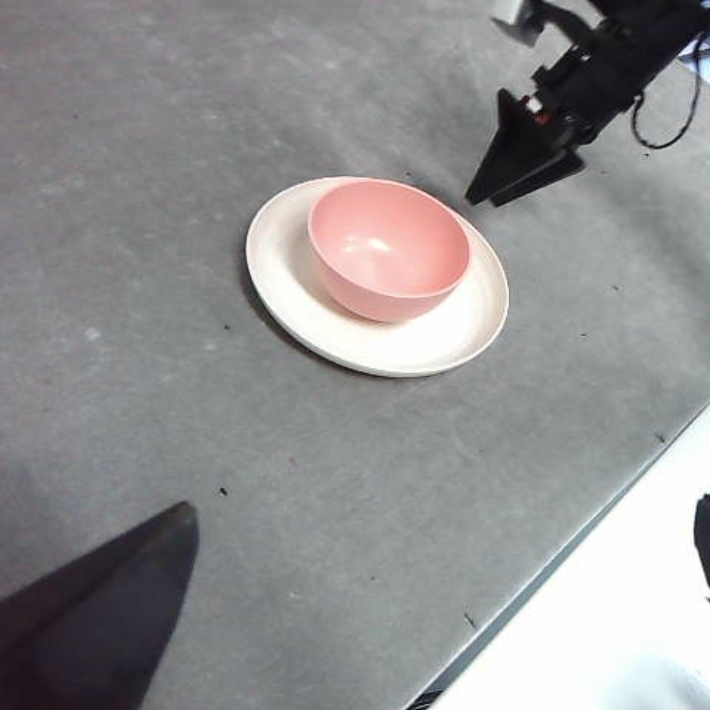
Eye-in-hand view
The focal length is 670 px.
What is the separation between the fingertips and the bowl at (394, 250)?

Around 43.2 centimeters, I'd say.

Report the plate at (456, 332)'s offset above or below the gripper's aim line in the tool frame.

It's 9.3 centimeters down.

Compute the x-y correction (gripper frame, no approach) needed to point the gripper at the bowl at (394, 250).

It's 4.5 centimeters left and 3.8 centimeters down.

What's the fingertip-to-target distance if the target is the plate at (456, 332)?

Approximately 39.6 centimeters.

